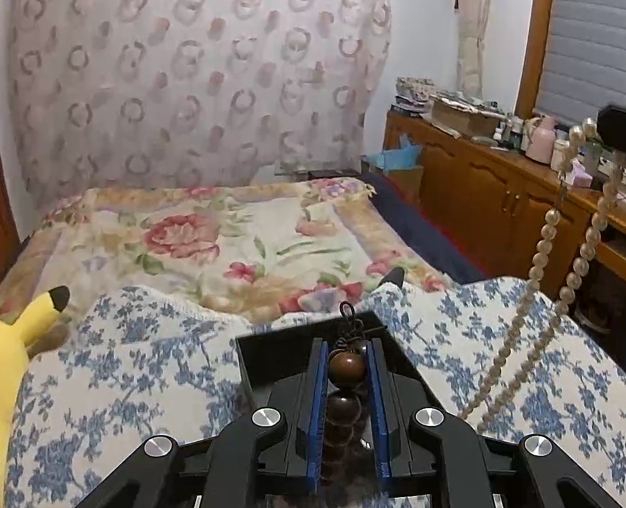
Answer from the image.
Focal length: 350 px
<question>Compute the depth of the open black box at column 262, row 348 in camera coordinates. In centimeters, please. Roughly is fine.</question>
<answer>approx. 29 centimeters</answer>
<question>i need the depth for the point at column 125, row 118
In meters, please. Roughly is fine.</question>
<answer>approx. 1.68 meters</answer>
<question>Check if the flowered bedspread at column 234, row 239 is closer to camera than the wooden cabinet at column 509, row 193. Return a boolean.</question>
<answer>true</answer>
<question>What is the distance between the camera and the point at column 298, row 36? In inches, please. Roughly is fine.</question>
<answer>approx. 70 inches</answer>
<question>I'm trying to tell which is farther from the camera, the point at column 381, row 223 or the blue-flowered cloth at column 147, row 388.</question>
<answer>the point at column 381, row 223</answer>
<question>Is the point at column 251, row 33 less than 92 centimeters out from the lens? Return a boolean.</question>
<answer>false</answer>
